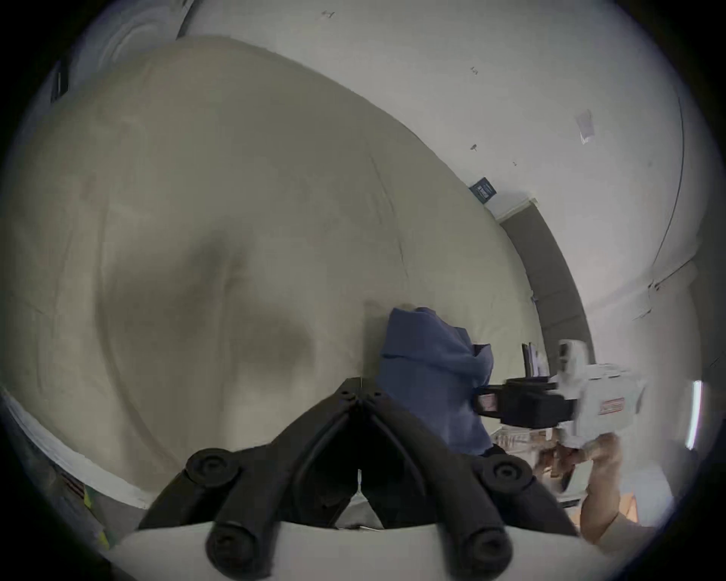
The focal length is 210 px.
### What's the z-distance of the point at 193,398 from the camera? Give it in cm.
10.8 cm

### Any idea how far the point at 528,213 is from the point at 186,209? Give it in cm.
163.2 cm

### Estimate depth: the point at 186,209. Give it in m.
0.141 m

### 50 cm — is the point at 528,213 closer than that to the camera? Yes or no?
no

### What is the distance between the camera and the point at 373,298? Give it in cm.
24.0 cm

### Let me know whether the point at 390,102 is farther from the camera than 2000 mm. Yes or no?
no

